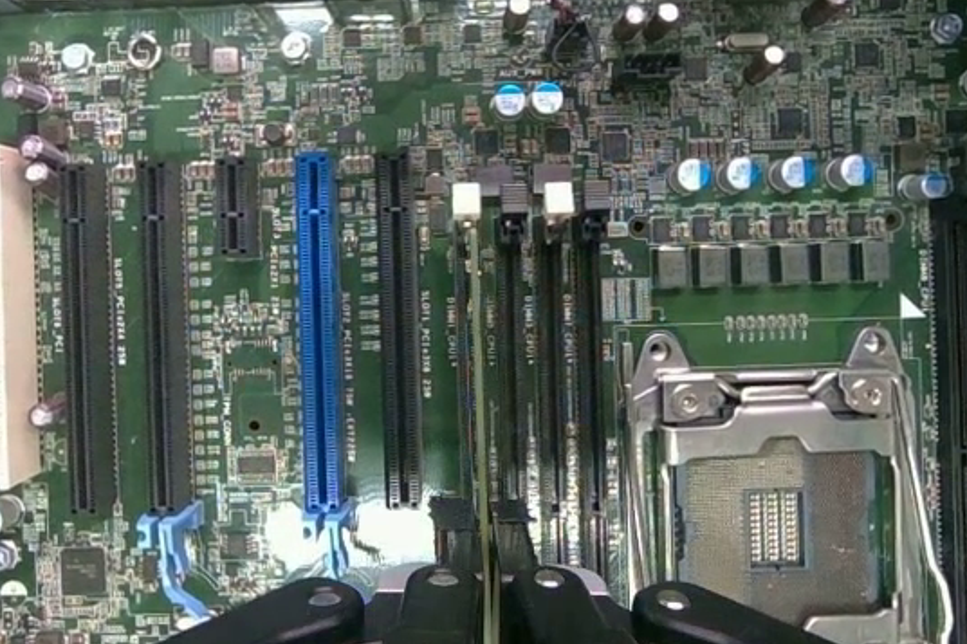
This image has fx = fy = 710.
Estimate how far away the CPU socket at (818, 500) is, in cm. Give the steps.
Physical size ≈ 7.5 cm
Edge pixels: (629, 506), (923, 498)
Size in the image = sqrt((923 - 629)^2 + (506 - 498)^2) = 294 px
Depth = focal length * physical size / size in the image = 710 * 7.5 / 294 = 18.1 cm
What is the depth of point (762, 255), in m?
0.182
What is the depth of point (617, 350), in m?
0.185
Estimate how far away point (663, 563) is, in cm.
18.3
